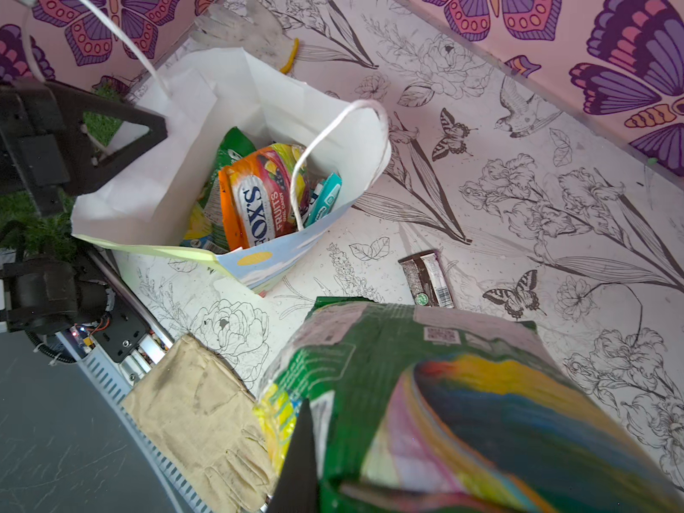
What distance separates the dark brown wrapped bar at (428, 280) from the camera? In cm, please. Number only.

45.6

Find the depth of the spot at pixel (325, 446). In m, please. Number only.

0.073

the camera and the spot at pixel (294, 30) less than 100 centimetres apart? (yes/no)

yes

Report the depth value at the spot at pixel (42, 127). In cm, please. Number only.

14.9

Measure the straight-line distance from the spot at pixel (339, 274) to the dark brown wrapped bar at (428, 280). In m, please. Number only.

0.136

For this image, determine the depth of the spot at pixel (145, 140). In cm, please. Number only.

22.4

